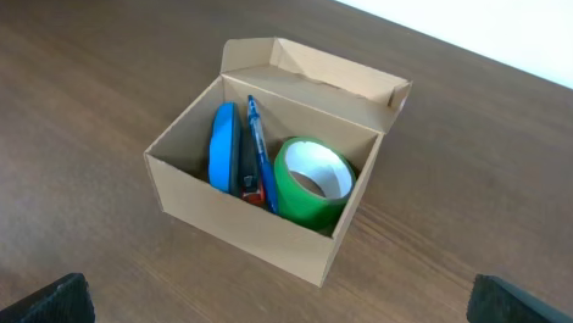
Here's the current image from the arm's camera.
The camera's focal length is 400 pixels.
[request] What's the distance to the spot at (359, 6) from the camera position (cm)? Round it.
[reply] The spot at (359, 6) is at a depth of 74 cm.
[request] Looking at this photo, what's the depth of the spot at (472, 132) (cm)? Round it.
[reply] The spot at (472, 132) lies at roughly 55 cm from the camera.
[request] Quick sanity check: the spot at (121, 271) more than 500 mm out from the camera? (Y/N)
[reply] N
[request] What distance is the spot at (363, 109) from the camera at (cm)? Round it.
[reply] The distance from the camera to the spot at (363, 109) is 46 cm.
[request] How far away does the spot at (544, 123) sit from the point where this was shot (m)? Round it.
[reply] The spot at (544, 123) has a depth from the camera of 0.56 m.
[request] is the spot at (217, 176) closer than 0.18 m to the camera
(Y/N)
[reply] N
